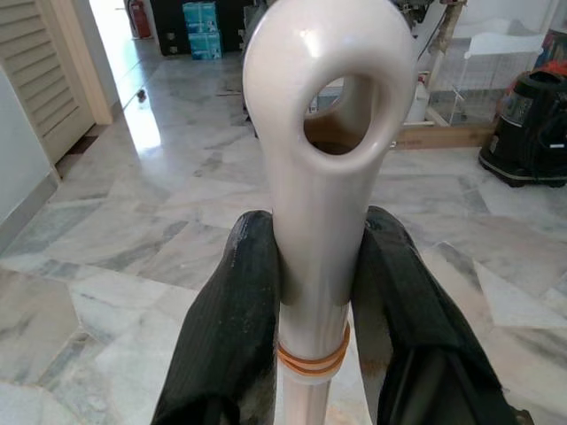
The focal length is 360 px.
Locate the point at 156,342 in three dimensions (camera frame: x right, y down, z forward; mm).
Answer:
(-342, 340, 945)

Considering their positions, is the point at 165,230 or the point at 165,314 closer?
the point at 165,314

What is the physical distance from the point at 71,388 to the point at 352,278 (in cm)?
101.3

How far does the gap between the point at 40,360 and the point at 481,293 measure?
1200mm

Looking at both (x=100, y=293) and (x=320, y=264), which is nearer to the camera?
(x=320, y=264)

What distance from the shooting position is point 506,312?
98.6 cm

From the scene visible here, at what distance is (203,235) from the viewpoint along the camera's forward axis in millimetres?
1291

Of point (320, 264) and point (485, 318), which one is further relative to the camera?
point (485, 318)

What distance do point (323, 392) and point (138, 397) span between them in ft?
2.82

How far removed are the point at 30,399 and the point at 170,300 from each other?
378 millimetres

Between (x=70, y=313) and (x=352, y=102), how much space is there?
1.18 metres

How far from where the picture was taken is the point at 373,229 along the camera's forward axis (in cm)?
8.6

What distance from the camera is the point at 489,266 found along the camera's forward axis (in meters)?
1.13

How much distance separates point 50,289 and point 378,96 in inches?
51.11

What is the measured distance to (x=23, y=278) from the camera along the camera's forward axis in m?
1.14

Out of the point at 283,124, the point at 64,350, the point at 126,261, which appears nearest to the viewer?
the point at 283,124

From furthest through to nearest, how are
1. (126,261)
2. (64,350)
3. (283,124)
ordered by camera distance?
(126,261)
(64,350)
(283,124)

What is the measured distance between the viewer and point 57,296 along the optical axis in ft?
3.54

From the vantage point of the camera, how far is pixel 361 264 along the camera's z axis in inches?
3.21

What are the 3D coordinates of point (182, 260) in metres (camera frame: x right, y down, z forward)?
(-0.345, 0.159, 1.187)

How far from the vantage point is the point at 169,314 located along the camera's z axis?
39.93 inches

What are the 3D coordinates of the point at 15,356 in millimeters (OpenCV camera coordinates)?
(-695, 369, 925)

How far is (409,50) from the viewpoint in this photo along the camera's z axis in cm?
6.3
